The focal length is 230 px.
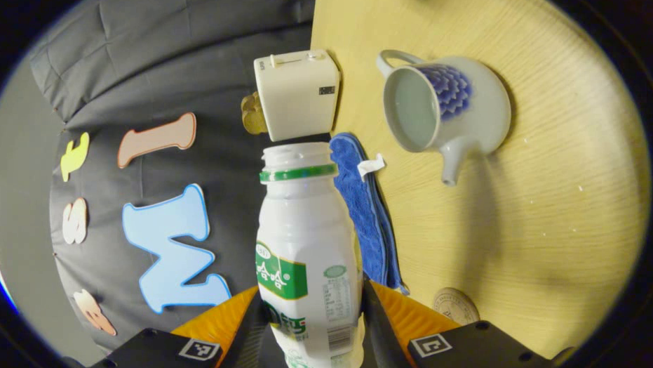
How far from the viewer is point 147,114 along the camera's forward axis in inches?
22.14

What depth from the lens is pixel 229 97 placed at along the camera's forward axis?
597 millimetres

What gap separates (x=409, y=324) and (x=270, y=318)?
0.07 metres

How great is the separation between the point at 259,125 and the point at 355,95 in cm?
24.6

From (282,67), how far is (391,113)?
0.33 m

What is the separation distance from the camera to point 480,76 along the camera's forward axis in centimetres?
10.5

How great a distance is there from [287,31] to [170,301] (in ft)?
3.30

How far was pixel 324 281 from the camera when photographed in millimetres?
90

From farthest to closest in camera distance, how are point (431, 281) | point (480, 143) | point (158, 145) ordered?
point (158, 145) → point (431, 281) → point (480, 143)

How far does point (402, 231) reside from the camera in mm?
322

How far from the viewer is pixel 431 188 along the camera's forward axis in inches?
9.28

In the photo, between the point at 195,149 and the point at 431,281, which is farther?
the point at 195,149

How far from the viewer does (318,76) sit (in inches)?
14.99

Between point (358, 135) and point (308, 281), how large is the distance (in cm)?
35.5

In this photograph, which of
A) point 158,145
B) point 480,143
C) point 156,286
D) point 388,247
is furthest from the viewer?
point 158,145

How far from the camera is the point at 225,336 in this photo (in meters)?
0.07

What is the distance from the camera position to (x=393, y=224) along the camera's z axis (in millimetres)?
347

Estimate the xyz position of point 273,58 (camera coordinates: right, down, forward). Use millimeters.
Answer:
(-102, -289, 379)

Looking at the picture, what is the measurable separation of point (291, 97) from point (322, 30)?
0.20m

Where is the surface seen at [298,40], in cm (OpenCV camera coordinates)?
(-7.9, -52.3, 57.6)

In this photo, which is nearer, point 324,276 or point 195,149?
point 324,276

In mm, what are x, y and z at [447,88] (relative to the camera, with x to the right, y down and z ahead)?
(70, -61, 104)
